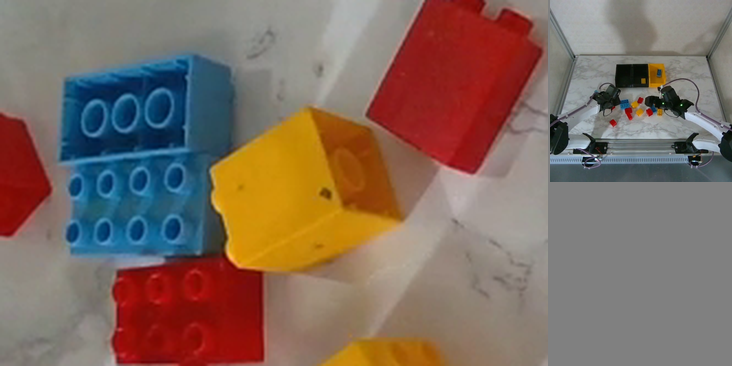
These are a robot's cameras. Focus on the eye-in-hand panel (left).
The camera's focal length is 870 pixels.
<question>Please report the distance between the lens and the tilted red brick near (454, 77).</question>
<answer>226 mm.</answer>
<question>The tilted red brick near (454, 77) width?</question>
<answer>35 mm.</answer>
